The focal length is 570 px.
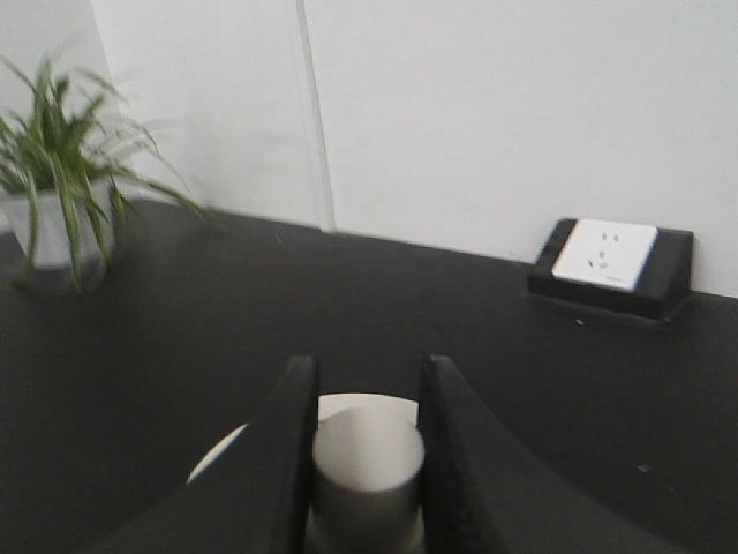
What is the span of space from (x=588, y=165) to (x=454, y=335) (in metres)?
0.261

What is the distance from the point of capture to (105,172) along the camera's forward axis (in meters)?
1.023

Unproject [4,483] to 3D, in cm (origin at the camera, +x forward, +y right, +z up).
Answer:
(44.9, -28.6, -17.4)

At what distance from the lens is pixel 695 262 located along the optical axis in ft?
2.022

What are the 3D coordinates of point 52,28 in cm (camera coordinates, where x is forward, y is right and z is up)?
(129.8, -71.8, 53.2)

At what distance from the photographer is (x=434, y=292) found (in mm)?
702

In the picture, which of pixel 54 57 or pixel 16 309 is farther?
pixel 54 57

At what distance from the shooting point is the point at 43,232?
36.95 inches

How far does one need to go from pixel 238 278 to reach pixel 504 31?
0.486 metres

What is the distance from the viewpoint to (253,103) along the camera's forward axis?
1.064m

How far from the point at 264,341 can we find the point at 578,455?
0.352 metres

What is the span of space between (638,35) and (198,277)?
2.121 ft

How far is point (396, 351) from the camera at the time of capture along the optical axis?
0.575 metres

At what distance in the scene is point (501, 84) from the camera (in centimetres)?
70.4

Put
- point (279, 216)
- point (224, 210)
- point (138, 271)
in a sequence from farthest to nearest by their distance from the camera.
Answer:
point (224, 210) > point (279, 216) > point (138, 271)

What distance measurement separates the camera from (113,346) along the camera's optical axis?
661mm

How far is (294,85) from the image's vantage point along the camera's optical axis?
96.9 cm

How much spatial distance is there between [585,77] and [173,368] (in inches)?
21.47

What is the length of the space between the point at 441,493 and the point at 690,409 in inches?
16.89

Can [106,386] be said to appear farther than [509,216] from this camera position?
No

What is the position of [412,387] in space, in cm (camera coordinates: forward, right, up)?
(51.3, 4.0, -11.4)

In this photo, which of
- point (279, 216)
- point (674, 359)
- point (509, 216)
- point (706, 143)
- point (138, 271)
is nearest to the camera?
point (674, 359)

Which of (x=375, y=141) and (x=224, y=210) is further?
(x=224, y=210)
